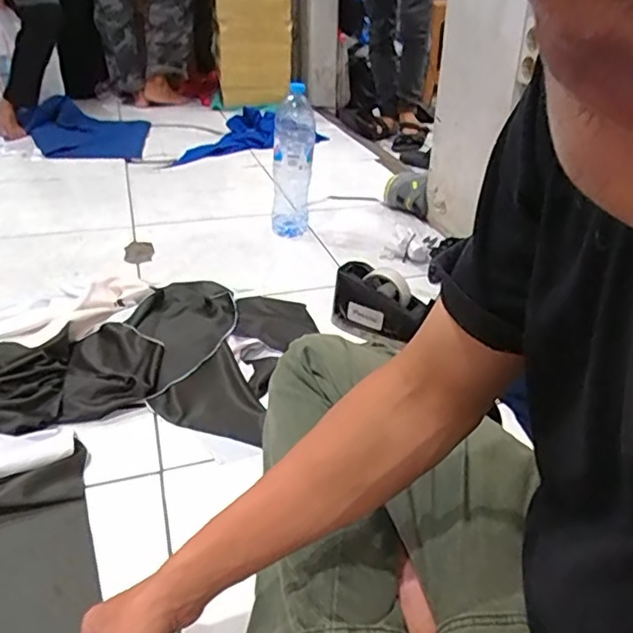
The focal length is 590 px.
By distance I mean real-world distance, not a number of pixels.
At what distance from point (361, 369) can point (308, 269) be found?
0.51m

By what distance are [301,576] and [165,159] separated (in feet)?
4.99

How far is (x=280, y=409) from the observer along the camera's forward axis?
0.66 metres

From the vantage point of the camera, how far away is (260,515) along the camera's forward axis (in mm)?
454

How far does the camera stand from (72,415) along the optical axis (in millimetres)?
772

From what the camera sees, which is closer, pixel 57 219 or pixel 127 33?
pixel 57 219

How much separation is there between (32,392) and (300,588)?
1.608 feet

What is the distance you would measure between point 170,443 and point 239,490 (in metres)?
0.11

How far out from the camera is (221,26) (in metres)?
2.10

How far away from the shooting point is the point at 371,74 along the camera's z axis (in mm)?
2243

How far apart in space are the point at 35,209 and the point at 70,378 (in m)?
0.77

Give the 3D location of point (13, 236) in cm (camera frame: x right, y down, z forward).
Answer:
(-66.1, -17.6, 128.2)

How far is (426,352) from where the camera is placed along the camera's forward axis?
0.43 m

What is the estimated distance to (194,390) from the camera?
32.04 inches

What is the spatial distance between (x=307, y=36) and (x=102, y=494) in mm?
1961

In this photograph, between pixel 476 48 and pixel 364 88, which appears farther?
pixel 364 88

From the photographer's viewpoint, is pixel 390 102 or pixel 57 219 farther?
pixel 390 102

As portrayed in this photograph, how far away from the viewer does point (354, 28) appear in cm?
227.6

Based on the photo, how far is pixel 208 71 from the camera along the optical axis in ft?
7.70

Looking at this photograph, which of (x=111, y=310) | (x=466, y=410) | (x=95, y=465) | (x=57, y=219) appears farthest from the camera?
(x=57, y=219)

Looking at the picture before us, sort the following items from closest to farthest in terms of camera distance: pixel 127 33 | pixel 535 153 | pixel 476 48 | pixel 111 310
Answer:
pixel 535 153 → pixel 111 310 → pixel 476 48 → pixel 127 33

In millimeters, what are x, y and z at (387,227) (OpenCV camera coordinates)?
(165, -205, 1354)

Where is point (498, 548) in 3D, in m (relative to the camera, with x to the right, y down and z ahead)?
(0.148, 0.189, 0.476)
